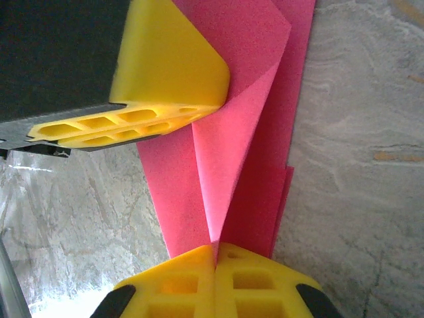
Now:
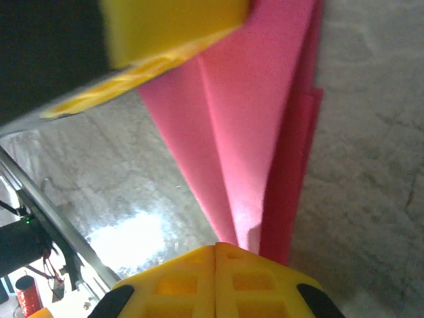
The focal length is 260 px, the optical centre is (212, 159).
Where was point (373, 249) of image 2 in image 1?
out of view
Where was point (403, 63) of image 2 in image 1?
[360, 201]
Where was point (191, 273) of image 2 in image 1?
on the gripper
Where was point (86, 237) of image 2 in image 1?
[30, 305]
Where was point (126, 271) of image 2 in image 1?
out of view
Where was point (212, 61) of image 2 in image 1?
moved
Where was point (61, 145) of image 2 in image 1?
[49, 198]
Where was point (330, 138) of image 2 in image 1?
[303, 247]
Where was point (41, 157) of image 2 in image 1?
[20, 204]
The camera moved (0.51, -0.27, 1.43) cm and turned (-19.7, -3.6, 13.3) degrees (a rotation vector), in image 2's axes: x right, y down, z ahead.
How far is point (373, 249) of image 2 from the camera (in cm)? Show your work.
In image 1: out of view, so can't triangulate
Depth ≈ 6.8 cm
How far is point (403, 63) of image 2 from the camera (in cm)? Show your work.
In image 1: (360, 201)
Lens distortion: small
Without the rotation = (360, 201) rotated by (19.7, 3.6, -13.3) degrees = (382, 71)
Shift in x = 382 − 403 = -21 px
Pixels from centre = 382 − 212 = 170 px
Depth = (focal length × move right − pixels from centre × move ahead) / shift = (260 × 0.51 − 170 × 1.43) / (-21) = (132.6 − 243.1) / (-21) = -110.5 / (-21) = 5.3 cm
